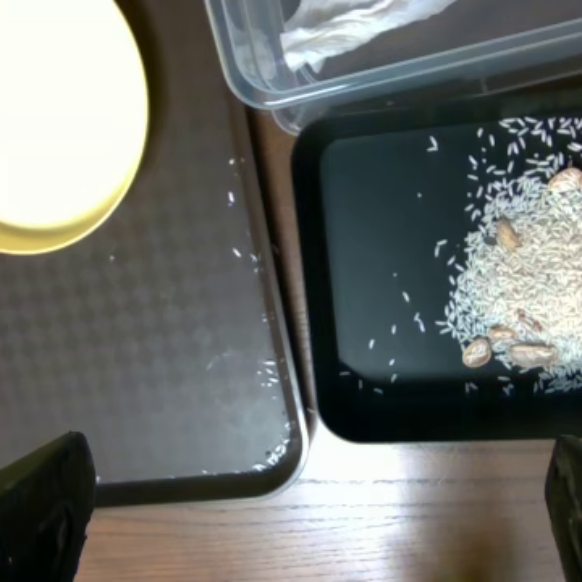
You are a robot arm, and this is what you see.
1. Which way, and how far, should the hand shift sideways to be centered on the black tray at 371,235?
It's 1.3 inches to the right.
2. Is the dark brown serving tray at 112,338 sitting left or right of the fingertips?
I'm going with left.
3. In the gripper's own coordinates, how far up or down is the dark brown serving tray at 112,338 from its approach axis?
You'd move 4.4 inches down.
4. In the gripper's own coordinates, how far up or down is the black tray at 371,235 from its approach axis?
The gripper should go 1.3 inches down.
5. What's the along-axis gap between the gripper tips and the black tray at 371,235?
9.2 inches or so.
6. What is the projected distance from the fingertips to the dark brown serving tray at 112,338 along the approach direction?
Around 9.5 inches to go.
